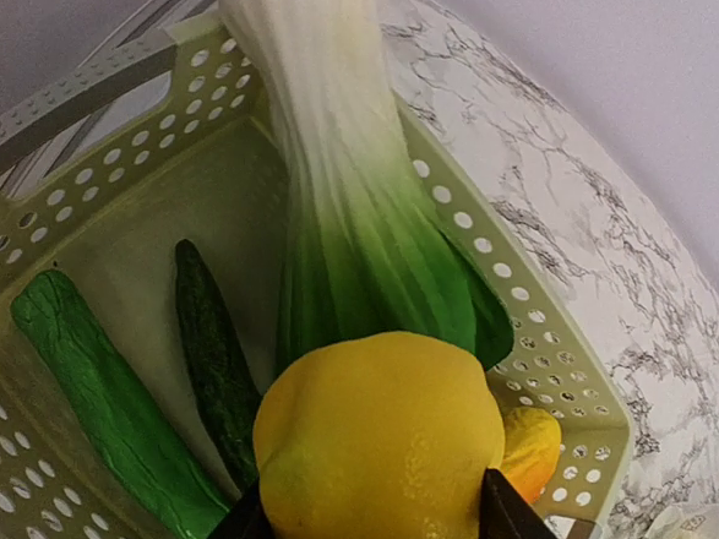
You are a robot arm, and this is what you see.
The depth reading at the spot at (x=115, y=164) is 15.5 centimeters.
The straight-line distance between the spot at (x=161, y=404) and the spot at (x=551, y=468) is 19.6 centimeters.
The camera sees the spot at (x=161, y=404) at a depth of 16.4 centimeters.
